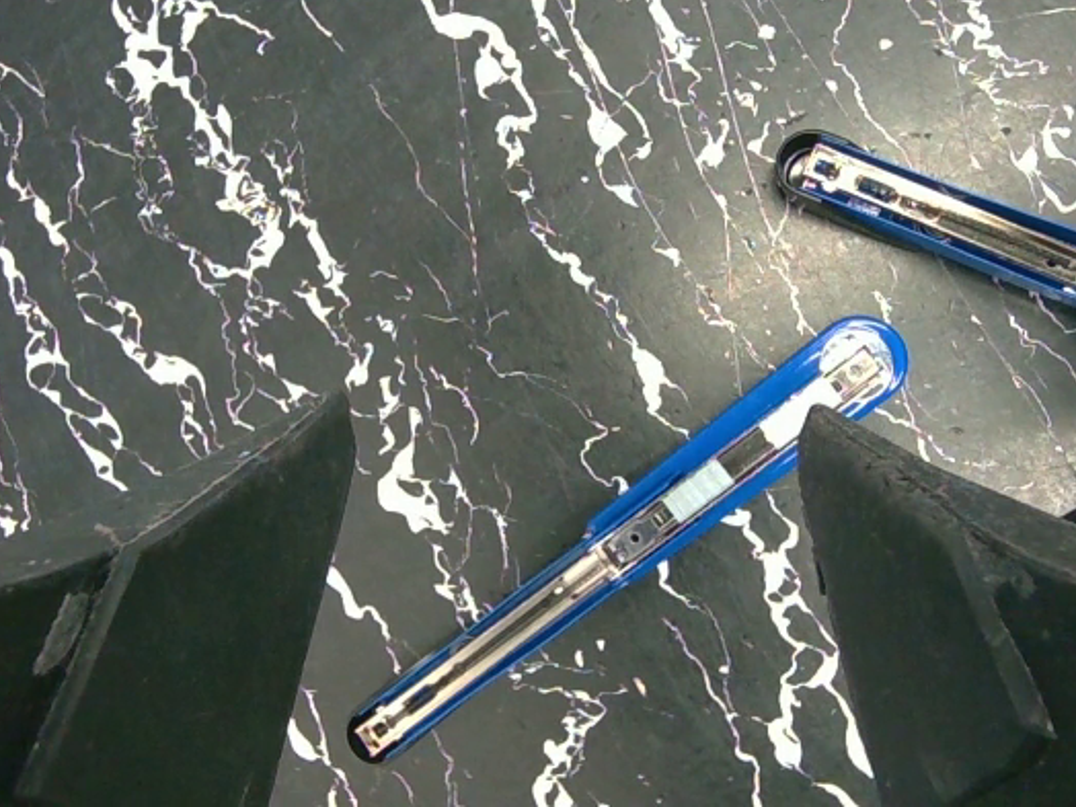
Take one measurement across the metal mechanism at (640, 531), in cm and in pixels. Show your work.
Actual size ≈ 27.6 cm
Endpoints: (357, 752), (881, 345)
Apparent size = √((881 - 357)² + (752 - 345)²) = 663 px
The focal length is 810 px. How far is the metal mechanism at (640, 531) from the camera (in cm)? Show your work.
Depth = focal length · actual size / apparent size = 810 · 27.6 / 663 = 33.7 cm
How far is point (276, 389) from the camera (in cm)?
38.7
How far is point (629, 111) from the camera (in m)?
0.354
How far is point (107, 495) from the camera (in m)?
0.406
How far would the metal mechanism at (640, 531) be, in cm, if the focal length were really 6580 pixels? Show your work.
Depth = focal length · actual size / apparent size = 6580 · 27.6 / 663 = 273.9 cm
